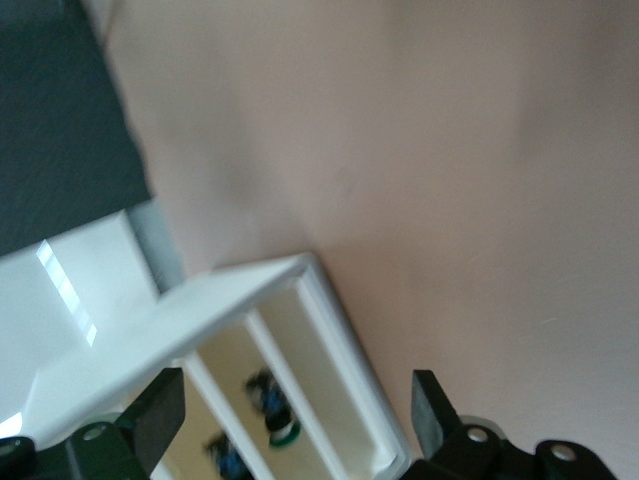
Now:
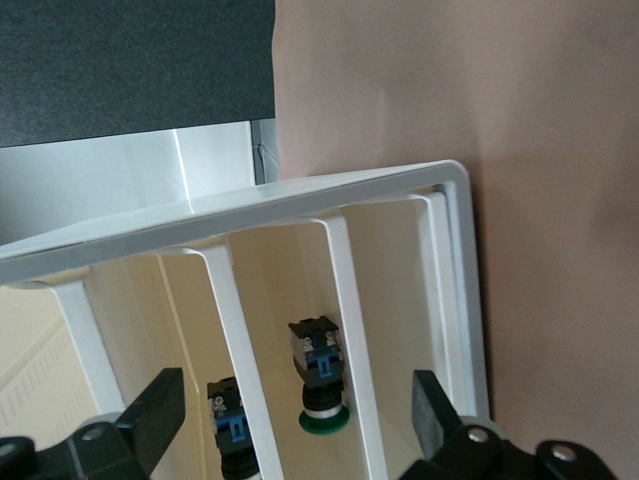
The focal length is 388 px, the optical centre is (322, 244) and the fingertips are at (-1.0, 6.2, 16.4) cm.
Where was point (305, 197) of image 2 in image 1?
[231, 308]
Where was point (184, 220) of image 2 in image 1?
[167, 349]
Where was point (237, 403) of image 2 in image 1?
[227, 448]
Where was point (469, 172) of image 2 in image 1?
[317, 254]
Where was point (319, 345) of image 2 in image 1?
[266, 387]
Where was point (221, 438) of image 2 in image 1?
[223, 475]
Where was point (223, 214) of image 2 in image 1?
[187, 338]
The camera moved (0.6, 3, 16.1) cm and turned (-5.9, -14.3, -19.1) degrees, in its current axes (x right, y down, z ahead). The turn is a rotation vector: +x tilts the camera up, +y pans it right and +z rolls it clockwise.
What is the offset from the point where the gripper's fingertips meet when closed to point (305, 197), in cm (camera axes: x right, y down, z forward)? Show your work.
In image 1: (231, 308)
Lens distortion: small
With the camera's turn undone = (231, 308) rotated by (5.9, 14.3, 19.1) degrees = (319, 250)
Shift in y = 250 − 197 = 53 px
Pixels from centre = 250 − 244 = 6 px
Depth = (focal length × move down − pixels from centre × move ahead) / shift = (388 × 3 − 6 × 16.1) / 53 = (1164 − 96.6) / 53 = 1067.4 / 53 = 20.1 cm
Right of the camera = (x − centre x) × depth / focal length = (305 − 322) × 20.1 / 388 = -0.9 cm
Down from the camera = (y − centre y) × depth / focal length = (197 − 244) × 20.1 / 388 = -2.4 cm
From the fingertips = (right, down, depth) − fingertips = (-0.9, -2.4, 20.1) − (-1.0, 6.2, 16.4) = (0.1, -8.6, 3.7) cm
Between the fingers? no
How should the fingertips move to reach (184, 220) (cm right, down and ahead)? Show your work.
In image 1: (167, 349)
Lens distortion: small
With the camera's turn undone = (167, 349) rotated by (5.9, 14.3, 19.1) degrees = (254, 266)
Shift in x = 254 − 184 = 70 px
Pixels from centre = 254 − 322 = -68 px
Depth = (focal length × move right − pixels from centre × move ahead) / shift = (388 × 0.6 − (-68) × 16.1) / 70 = (232.8 − (-1094.8)) / 70 = 1327.6 / 70 = 19.0 cm
Right of the camera = (x − centre x) × depth / focal length = (184 − 322) × 19.0 / 388 = -6.8 cm
Down from the camera = (y − centre y) × depth / focal length = (220 − 244) × 19.0 / 388 = -1.2 cm
From the fingertips = (right, down, depth) − fingertips = (-6.8, -1.2, 19.0) − (-1.0, 6.2, 16.4) = (-5.8, -7.4, 2.6) cm
Between the fingers? no
